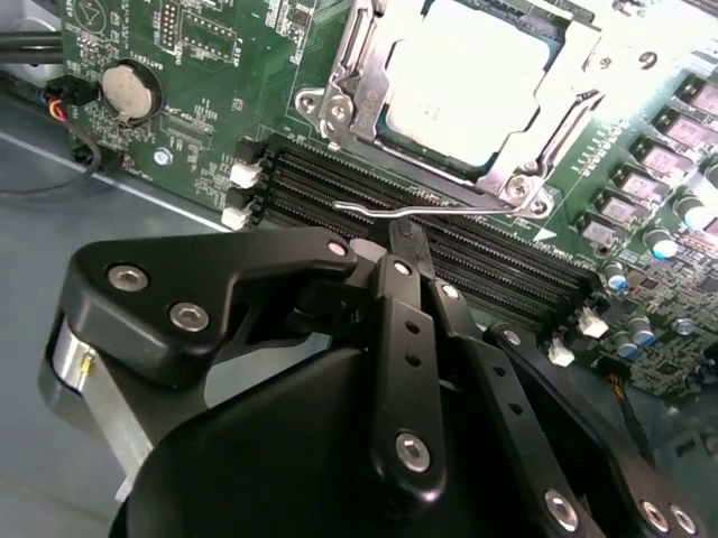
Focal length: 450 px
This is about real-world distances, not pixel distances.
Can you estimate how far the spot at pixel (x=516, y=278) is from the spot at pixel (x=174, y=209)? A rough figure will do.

approx. 151 mm

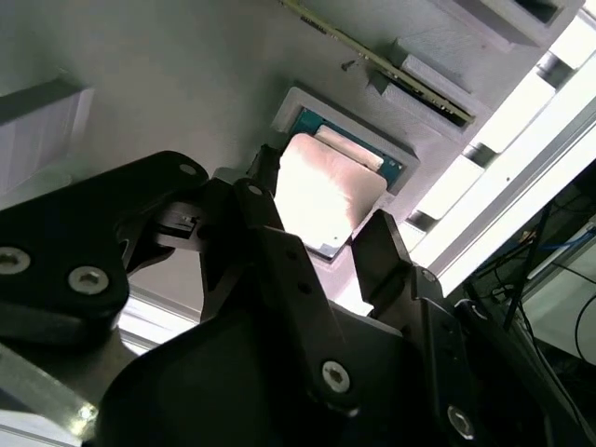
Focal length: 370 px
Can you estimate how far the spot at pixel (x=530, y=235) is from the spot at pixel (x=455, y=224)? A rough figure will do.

approx. 1157 mm

